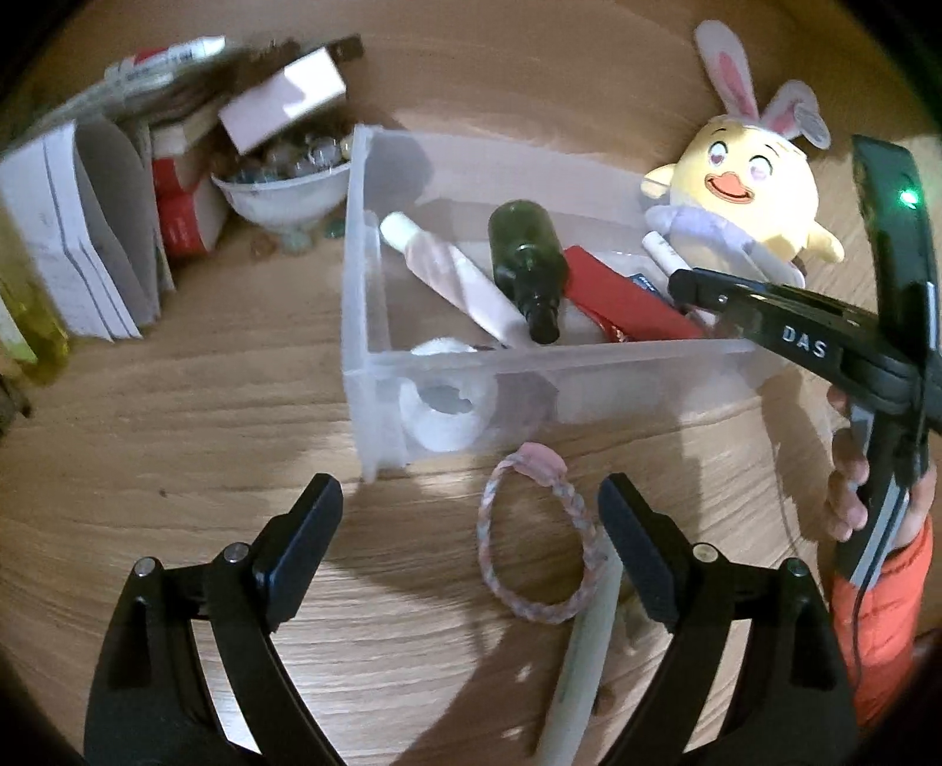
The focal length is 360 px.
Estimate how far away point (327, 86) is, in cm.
13.9
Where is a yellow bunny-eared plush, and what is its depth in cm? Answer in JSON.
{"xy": [743, 174], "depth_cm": 20.1}
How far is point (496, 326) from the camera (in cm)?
17.2
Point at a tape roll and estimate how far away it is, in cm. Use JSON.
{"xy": [456, 408], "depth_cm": 10.2}
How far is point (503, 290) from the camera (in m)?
0.19
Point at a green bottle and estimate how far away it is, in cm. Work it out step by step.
Location: (531, 270)
Edges: (494, 276), (568, 268)
Apparent span = √((568 − 494)² + (276 − 268)²) = 74 px
True span ≈ 4.0 cm
Depth = focal length × true span ÷ apparent span = 360 × 4.0 ÷ 74 = 19.5 cm
